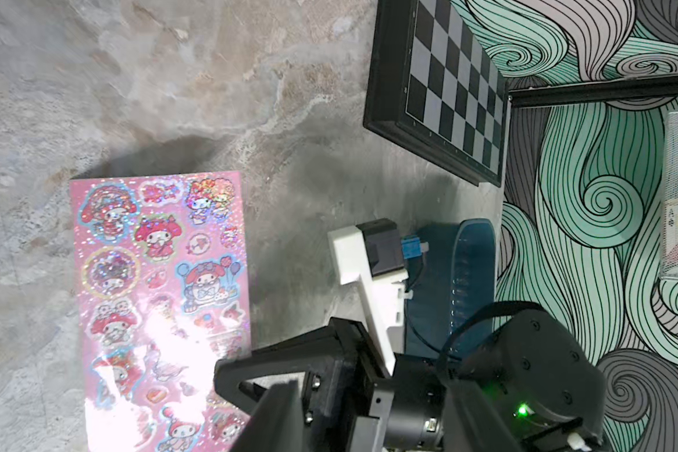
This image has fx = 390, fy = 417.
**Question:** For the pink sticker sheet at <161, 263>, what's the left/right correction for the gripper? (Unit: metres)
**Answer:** Left 0.120 m

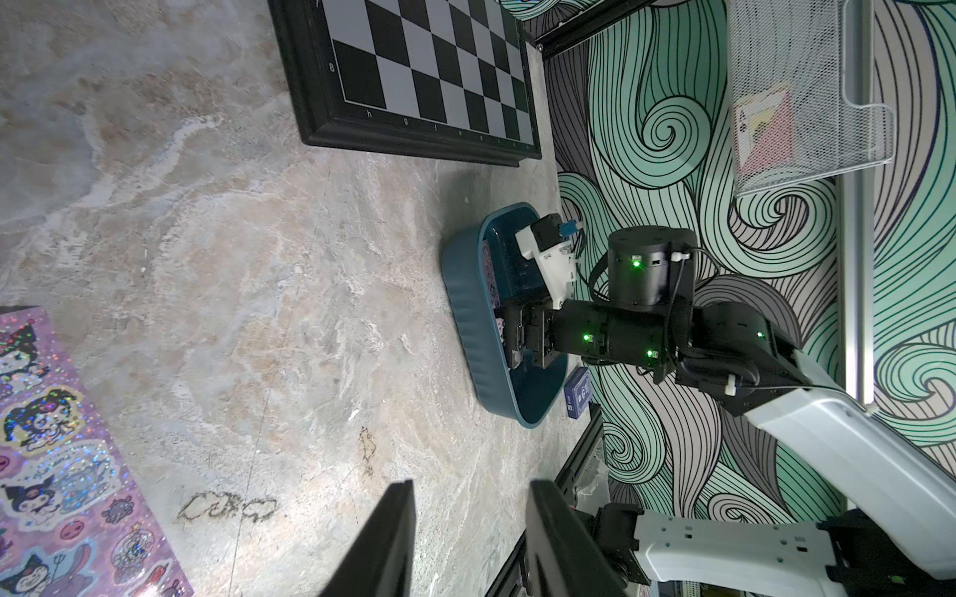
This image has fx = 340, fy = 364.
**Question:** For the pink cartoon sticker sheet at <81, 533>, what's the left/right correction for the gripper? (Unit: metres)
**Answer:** Left 0.195 m

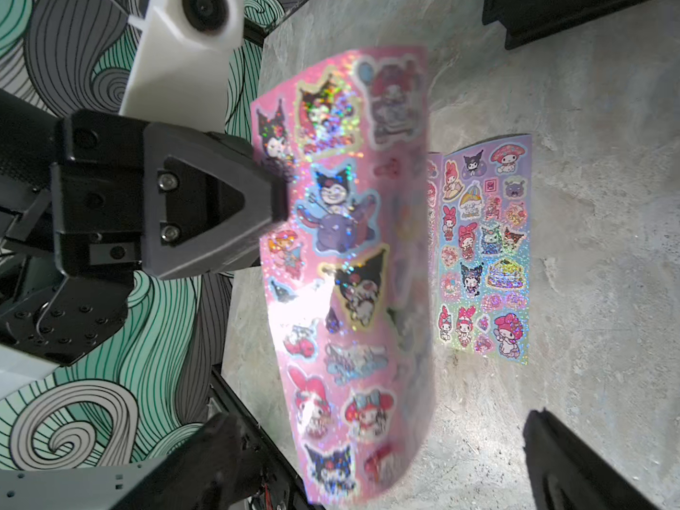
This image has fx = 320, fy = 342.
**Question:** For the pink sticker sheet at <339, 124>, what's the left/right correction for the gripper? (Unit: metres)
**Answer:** Left 0.012 m

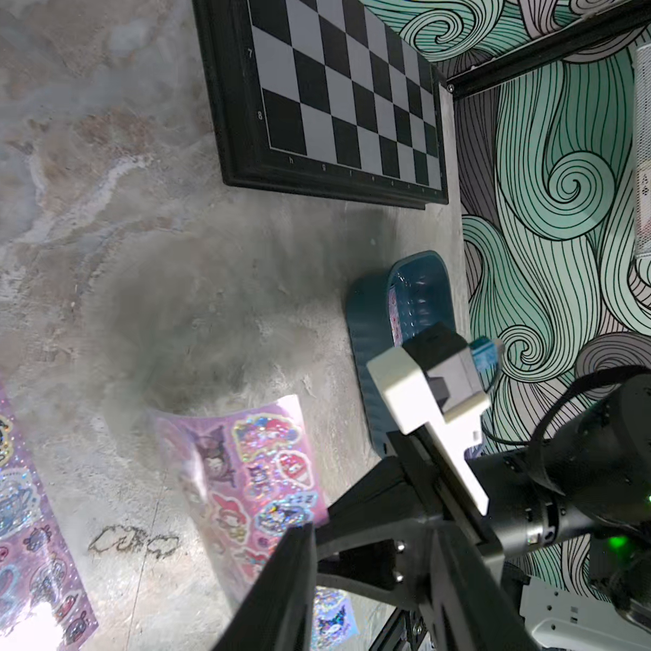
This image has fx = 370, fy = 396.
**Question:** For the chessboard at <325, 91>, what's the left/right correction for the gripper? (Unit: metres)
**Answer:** Left 0.045 m

